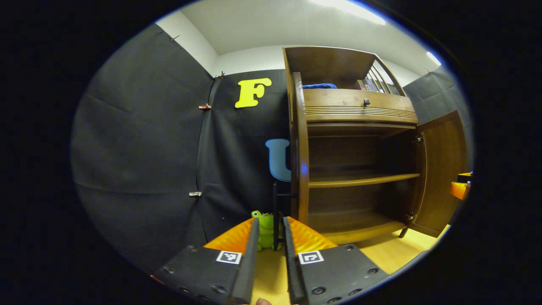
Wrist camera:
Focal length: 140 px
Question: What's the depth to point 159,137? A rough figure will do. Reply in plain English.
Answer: From the viewpoint of this photo, point 159,137 is 0.54 m away.

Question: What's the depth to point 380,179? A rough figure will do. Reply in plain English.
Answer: From the viewpoint of this photo, point 380,179 is 0.36 m away.

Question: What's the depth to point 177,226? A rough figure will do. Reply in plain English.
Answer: From the viewpoint of this photo, point 177,226 is 0.57 m away.

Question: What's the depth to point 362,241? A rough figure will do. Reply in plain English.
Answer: From the viewpoint of this photo, point 362,241 is 0.34 m away.

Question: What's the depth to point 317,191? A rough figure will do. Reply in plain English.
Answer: From the viewpoint of this photo, point 317,191 is 0.77 m away.

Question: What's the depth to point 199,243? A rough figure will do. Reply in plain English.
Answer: From the viewpoint of this photo, point 199,243 is 0.69 m away.

